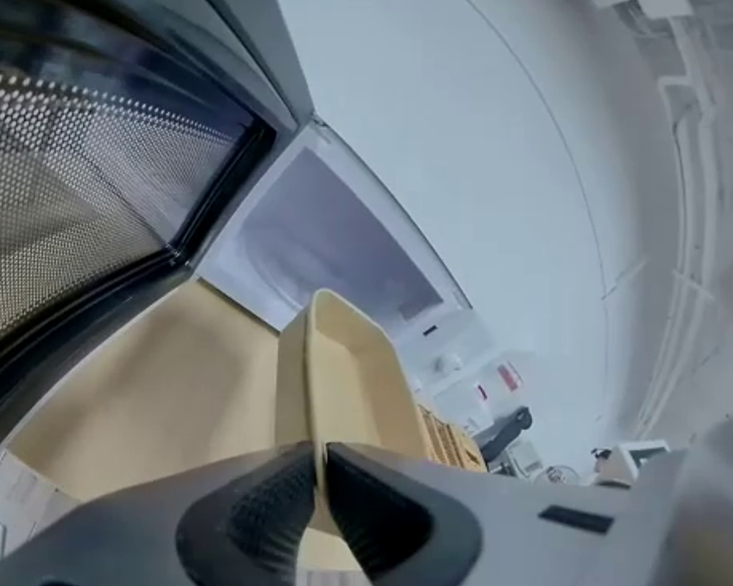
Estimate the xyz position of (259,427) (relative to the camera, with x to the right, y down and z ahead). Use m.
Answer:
(-0.116, 0.150, 0.225)

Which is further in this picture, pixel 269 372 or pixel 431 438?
pixel 431 438

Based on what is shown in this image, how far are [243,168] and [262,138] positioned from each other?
3.3cm

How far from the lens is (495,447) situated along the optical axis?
6.937 feet

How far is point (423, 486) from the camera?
0.064 metres

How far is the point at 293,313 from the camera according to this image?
36.0 cm

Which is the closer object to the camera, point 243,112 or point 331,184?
point 243,112

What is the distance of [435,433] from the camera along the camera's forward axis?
40.9 centimetres

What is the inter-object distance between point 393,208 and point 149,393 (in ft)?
1.092

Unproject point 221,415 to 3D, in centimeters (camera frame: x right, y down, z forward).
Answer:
(-14.5, 12.5, 19.6)

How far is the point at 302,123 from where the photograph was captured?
0.203 metres

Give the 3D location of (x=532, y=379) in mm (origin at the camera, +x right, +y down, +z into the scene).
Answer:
(1214, 578, 1551)

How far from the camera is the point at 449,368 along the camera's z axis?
396 millimetres

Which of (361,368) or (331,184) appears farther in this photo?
(331,184)

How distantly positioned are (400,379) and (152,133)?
0.763 ft

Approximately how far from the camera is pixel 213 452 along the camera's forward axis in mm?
162

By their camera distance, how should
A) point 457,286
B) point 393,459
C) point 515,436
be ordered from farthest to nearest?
point 515,436 > point 457,286 > point 393,459

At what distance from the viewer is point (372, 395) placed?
0.631 feet

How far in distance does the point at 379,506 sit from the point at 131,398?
0.213 m

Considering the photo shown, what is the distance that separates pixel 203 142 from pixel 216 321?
22.9 centimetres

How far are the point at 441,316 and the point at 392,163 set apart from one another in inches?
9.67

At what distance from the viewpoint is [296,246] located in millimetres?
309

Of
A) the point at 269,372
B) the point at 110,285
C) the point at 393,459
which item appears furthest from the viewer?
the point at 269,372
